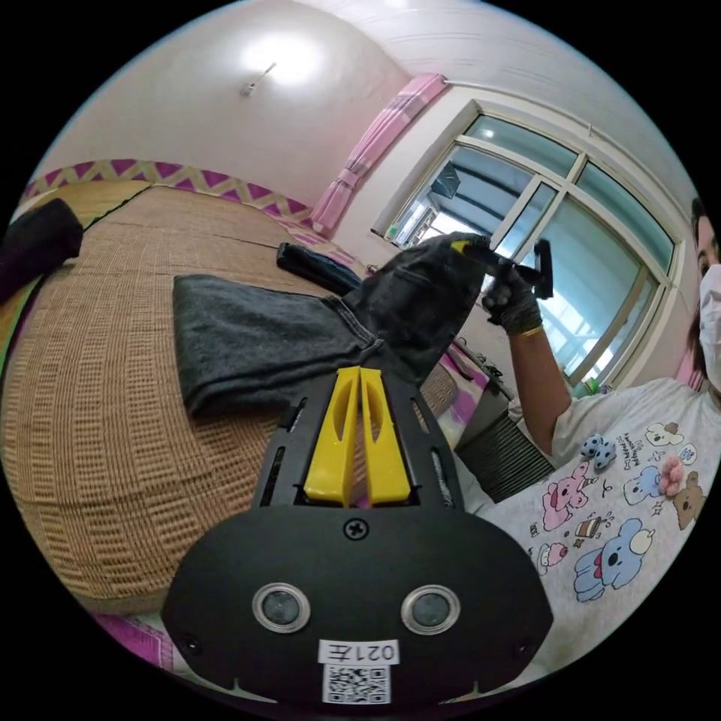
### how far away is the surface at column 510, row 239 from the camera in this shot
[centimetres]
approx. 99.2 cm

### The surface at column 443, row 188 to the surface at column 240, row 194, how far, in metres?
approx. 1.739 m

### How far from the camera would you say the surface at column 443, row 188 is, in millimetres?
approx. 1468 mm

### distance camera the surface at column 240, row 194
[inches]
approx. 43.2 in

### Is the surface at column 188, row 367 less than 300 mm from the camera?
yes

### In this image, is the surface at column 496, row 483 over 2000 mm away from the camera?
no

